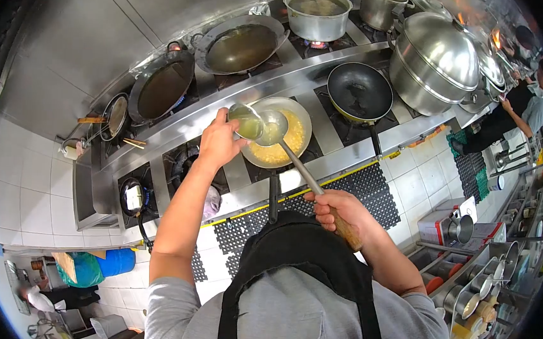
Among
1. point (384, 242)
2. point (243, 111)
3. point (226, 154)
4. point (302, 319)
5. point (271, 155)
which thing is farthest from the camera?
point (271, 155)

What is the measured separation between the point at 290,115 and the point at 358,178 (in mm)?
1013

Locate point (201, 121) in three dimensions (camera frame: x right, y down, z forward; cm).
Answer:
(-36.0, -24.8, 94.6)

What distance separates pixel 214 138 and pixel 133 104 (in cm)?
69.7

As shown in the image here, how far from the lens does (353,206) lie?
1.183 feet

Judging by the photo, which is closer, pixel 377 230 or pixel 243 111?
pixel 377 230

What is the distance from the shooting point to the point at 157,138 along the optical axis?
2.891 feet

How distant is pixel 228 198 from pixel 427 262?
5.494 feet

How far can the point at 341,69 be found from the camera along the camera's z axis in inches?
29.20

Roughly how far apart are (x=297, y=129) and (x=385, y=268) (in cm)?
57.0

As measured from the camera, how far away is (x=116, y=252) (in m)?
1.364

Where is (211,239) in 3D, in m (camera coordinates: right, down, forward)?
(-0.518, 0.612, 1.562)

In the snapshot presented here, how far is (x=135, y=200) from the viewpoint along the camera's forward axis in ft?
2.700

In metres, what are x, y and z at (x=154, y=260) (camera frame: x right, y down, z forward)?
(-0.238, 0.187, 0.315)

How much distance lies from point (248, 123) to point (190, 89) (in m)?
0.431

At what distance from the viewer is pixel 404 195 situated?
1.417 metres

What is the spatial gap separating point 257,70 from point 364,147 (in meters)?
0.576

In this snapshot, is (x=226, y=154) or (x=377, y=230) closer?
(x=377, y=230)

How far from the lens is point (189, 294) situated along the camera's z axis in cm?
26.2

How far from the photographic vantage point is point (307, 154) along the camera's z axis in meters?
0.765

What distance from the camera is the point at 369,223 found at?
1.168ft

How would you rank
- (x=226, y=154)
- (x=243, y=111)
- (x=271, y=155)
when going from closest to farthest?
1. (x=226, y=154)
2. (x=243, y=111)
3. (x=271, y=155)
